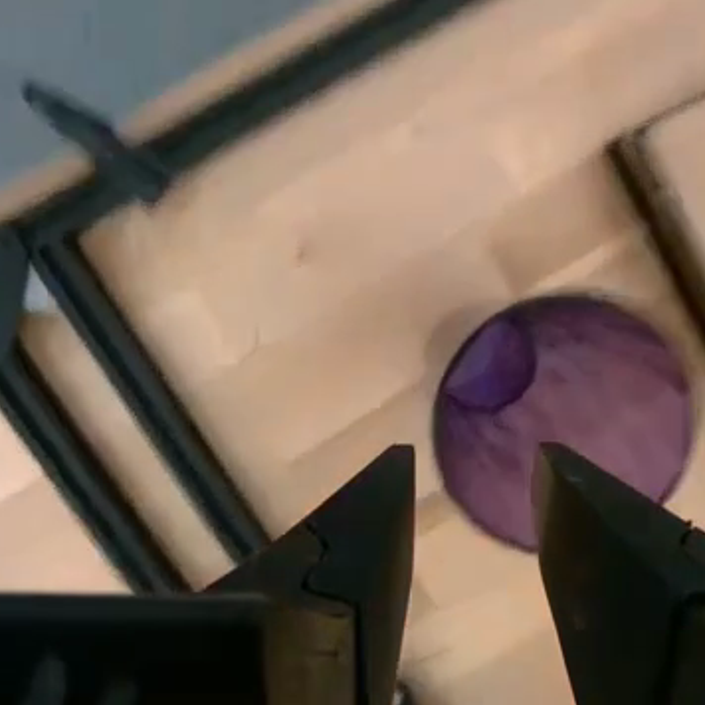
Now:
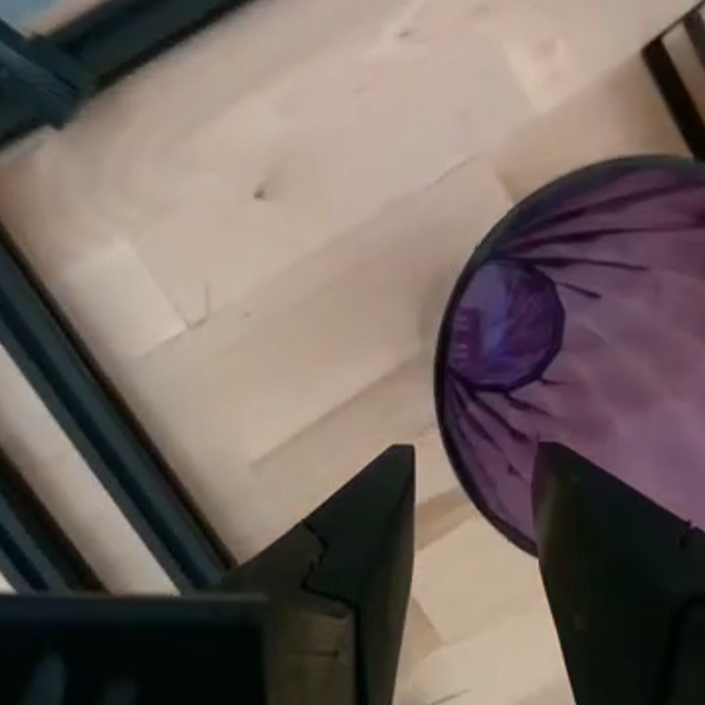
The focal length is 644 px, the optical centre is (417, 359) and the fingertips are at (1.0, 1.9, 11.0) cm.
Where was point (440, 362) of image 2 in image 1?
[441, 388]
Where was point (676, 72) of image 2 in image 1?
[630, 169]
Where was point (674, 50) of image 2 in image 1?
[628, 152]
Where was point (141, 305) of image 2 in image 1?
[205, 341]
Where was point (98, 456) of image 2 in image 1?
[169, 456]
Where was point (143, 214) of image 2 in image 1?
[209, 270]
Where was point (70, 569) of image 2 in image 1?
[146, 542]
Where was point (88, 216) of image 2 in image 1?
[166, 272]
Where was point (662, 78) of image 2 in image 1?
[622, 172]
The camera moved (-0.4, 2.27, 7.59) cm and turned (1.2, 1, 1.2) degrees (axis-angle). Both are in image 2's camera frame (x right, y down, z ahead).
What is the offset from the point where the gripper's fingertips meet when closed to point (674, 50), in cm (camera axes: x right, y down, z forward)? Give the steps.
Match in image 1: (628, 152)
Lens distortion: small
Corrected for the turn = (628, 152) rotated by (-1.2, -1, -1.2) degrees = (610, 164)
Shift in y = 164 − 50 = 114 px
Pixels from centre = 164 − 359 = -195 px
Depth = (focal length × move down − pixels from centre × move ahead) / shift = (644 × 2.27 − (-195) × 7.59) / 114 = (1461.88 − (-1480.05)) / 114 = 2941.93 / 114 = 25.8 cm
Right of the camera ≈ 10.4 cm
Down from the camera ≈ -12.5 cm
Offset = (right, down, depth) − fingertips = (10.4, -12.5, 25.8) − (1.0, 1.9, 11.0) = (9.4, -14.4, 14.8) cm
Would closing now pinch that exact spot? no
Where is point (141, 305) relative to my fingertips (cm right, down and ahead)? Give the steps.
Match in image 1: (205, 341)
Lens distortion: small
Corrected for the turn = (205, 341) rotated by (-1.2, -1, -1.2) degrees = (192, 359)
Shift in y = 359 − 305 = 54 px
Pixels from centre = 359 − 359 = 0 px
Depth = (focal length × move down − pixels from centre × move ahead) / shift = (644 × 2.27 − 0 × 7.59) / 54 = (1461.88 − 0) / 54 = 1461.88 / 54 = 27.1 cm
Right of the camera = (x − centre x) × depth / focal length = (141 − 417) × 27.1 / 644 = -11.6 cm
Down from the camera = (y − centre y) × depth / focal length = (305 − 359) × 27.1 / 644 = -2.3 cm
Offset = (right, down, depth) − fingertips = (-11.6, -2.3, 27.1) − (1.0, 1.9, 11.0) = (-12.6, -4.2, 16.1) cm
Would closing now pinch that exact spot? no
